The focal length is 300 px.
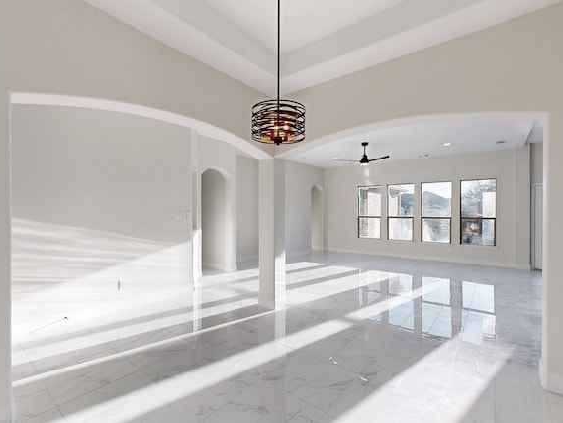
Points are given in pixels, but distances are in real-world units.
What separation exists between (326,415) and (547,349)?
1.93m

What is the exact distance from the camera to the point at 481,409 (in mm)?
2164

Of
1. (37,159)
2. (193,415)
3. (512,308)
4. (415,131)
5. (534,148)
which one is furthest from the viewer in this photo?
(534,148)

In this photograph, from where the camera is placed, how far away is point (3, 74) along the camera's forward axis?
2.08 m

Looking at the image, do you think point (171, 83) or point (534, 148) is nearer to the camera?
point (171, 83)

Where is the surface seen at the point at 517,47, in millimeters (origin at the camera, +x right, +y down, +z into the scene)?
(2064, -1432, 2580)

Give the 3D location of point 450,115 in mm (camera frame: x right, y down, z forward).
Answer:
(1650, -935, 2901)

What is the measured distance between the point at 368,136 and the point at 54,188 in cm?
545

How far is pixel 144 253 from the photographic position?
4.90 m

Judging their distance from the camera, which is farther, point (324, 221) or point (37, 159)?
point (324, 221)

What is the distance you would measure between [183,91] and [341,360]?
3.16m

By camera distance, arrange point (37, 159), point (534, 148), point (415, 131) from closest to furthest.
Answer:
point (37, 159)
point (415, 131)
point (534, 148)

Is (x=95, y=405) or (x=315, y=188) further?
(x=315, y=188)

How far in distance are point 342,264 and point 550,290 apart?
589cm

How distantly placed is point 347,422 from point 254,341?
1538 mm

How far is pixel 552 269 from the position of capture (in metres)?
2.42

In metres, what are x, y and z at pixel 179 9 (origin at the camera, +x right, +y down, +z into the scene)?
(-0.91, -1.81, 2.73)

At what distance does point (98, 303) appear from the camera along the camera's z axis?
170 inches

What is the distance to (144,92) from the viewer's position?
9.31ft

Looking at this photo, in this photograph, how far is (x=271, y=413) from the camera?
2.16 meters

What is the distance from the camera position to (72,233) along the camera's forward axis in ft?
13.3

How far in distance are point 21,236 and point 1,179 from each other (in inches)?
77.6

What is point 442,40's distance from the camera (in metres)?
2.92
